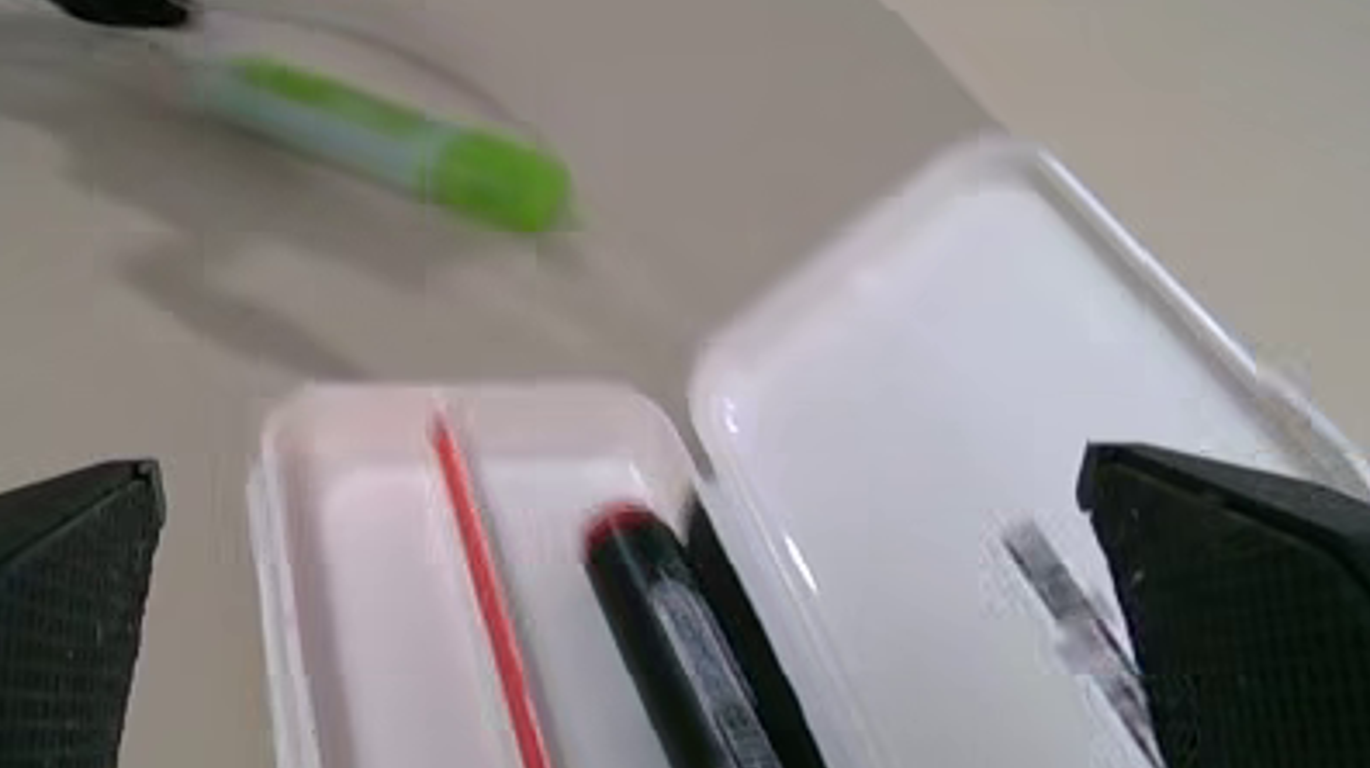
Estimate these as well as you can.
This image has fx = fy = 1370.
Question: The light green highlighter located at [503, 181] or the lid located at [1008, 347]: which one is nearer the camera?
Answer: The lid

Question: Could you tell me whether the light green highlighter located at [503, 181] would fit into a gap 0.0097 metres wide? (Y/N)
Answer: N

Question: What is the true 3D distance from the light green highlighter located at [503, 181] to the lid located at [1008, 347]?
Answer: 163 millimetres

